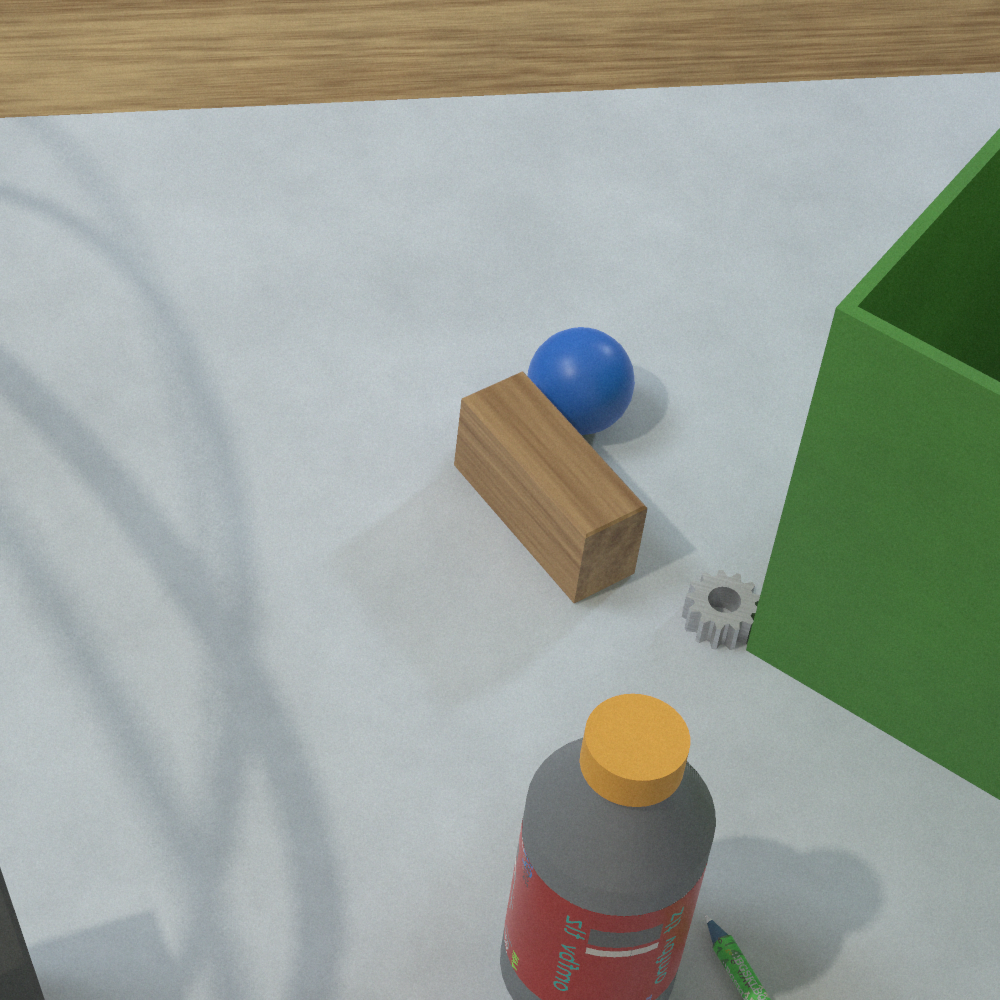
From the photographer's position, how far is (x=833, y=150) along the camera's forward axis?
109.4 cm

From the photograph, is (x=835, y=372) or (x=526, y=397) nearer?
(x=835, y=372)

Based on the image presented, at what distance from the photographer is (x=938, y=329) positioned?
2.949 ft

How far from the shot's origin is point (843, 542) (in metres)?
0.851

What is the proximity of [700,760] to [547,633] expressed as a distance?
0.237 ft

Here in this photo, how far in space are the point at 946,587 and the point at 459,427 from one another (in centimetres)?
19.8

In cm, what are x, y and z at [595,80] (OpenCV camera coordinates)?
(7.6, -33.5, 208.7)

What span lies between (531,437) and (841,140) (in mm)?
256

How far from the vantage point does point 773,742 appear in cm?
89.1

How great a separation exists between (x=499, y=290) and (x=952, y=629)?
261mm

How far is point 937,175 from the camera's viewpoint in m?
1.090

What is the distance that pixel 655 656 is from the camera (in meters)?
0.911

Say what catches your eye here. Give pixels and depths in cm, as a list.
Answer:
- block (549, 486): 90.7 cm
- gear (715, 620): 90.9 cm

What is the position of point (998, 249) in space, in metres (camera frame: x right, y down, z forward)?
(0.175, -0.088, 0.916)

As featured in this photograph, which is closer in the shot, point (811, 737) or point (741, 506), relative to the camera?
point (811, 737)

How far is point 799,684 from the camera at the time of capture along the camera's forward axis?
90.9 centimetres

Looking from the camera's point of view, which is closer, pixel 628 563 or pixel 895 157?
pixel 628 563

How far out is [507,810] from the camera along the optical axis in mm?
863
